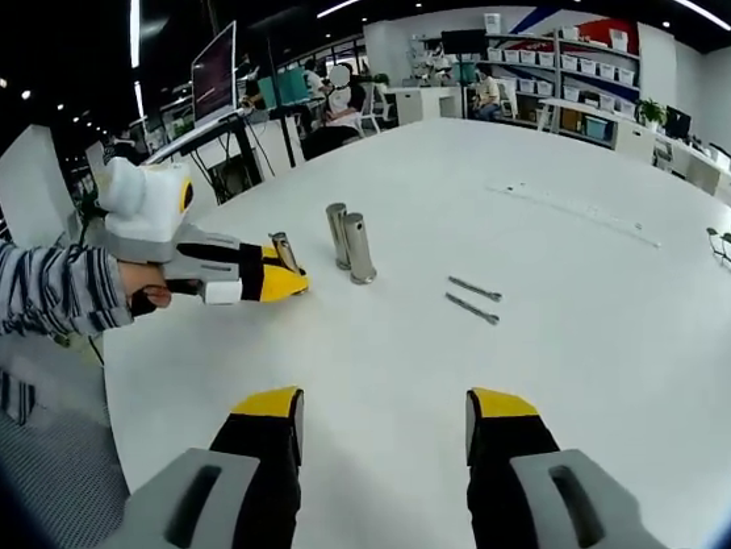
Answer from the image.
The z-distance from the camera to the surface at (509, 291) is 8.7 in.
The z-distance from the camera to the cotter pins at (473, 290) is 9.0 in.
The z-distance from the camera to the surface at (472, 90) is 124.4 in.
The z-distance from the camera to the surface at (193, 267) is 7.2 in.
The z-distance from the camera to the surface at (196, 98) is 24.3 in.
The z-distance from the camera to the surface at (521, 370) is 6.4 in.
